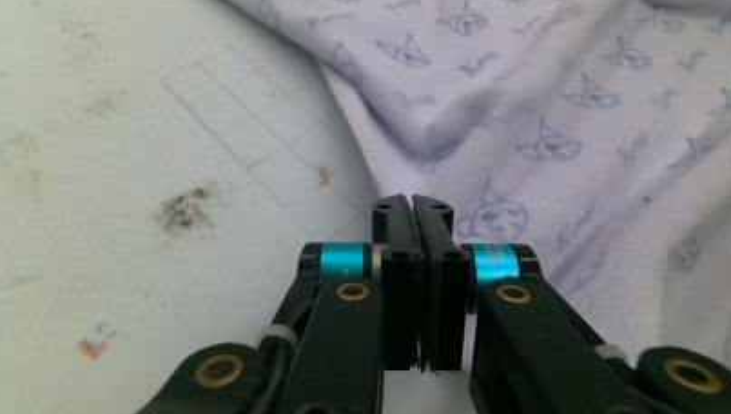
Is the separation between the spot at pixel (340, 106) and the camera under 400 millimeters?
Yes
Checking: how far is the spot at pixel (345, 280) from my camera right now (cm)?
About 7.5 centimeters
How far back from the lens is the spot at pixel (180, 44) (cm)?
About 20.6 centimeters
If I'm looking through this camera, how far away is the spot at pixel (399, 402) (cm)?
About 12.2 centimeters
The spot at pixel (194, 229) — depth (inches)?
About 5.9 inches
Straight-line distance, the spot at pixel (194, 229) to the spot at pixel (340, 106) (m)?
About 0.083 meters
